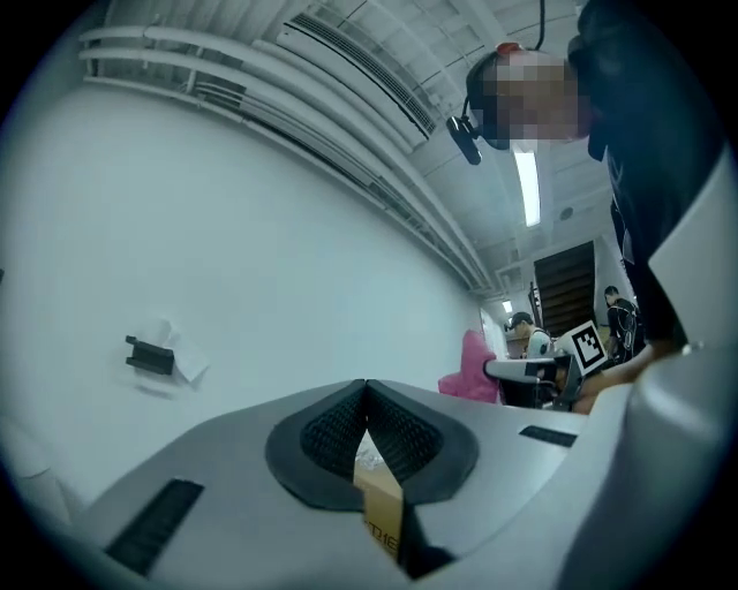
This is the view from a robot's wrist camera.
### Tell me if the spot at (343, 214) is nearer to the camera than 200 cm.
yes

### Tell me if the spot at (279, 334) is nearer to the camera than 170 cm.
yes

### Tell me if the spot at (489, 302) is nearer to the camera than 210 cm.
no

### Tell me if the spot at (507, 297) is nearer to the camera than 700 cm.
yes

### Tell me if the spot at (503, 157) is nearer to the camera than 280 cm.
yes

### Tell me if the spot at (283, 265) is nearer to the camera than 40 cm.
no

